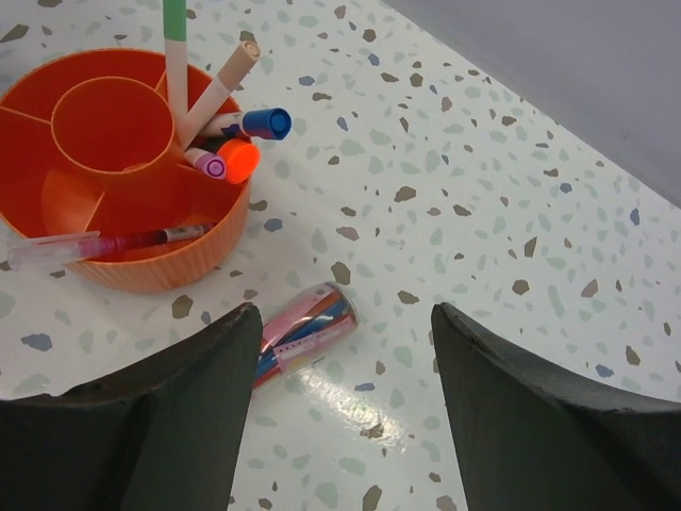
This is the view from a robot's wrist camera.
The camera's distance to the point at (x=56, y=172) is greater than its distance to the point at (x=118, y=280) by 0.038m.
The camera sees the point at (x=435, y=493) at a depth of 0.322m.
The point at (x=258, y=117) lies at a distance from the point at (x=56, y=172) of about 0.167m.
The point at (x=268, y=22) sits 0.422m from the camera.
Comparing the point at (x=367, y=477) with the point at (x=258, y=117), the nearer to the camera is the point at (x=258, y=117).
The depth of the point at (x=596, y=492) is 0.057m.
